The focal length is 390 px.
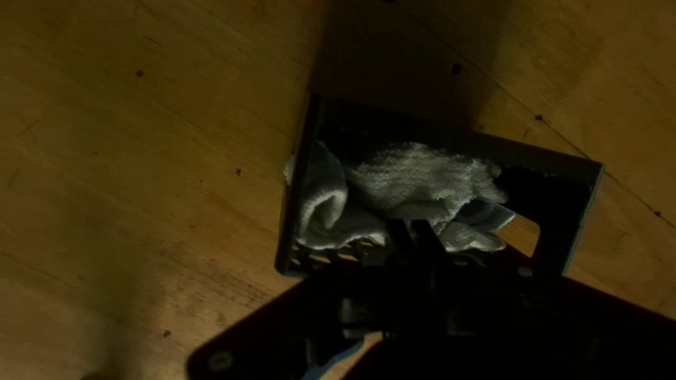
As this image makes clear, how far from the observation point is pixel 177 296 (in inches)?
11.99

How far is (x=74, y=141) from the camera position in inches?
10.62

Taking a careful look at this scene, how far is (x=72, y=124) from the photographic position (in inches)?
10.51

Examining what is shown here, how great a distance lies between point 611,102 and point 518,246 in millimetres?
134

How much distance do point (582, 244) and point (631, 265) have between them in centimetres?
5.4

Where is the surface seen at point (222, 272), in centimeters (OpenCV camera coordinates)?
(-9.2, 6.3, 30.4)

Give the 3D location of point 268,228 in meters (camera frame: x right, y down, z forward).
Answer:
(-0.055, 0.028, 0.299)

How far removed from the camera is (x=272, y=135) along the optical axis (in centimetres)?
28.3

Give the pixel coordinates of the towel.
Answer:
[416, 182]

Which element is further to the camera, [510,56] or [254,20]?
[510,56]

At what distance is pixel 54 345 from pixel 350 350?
0.982 feet

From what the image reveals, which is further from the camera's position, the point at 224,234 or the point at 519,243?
the point at 519,243

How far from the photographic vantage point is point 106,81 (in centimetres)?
26.3

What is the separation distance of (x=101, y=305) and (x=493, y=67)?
34.9 centimetres

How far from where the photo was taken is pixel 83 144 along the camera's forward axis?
0.888ft

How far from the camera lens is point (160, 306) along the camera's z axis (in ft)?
1.001

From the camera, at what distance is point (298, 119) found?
28.1cm

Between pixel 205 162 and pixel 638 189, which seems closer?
pixel 205 162
